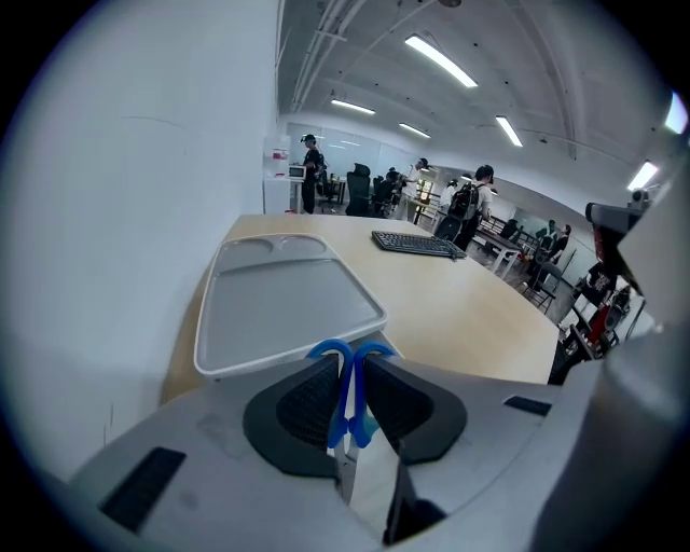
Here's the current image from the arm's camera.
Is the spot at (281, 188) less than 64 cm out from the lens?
no

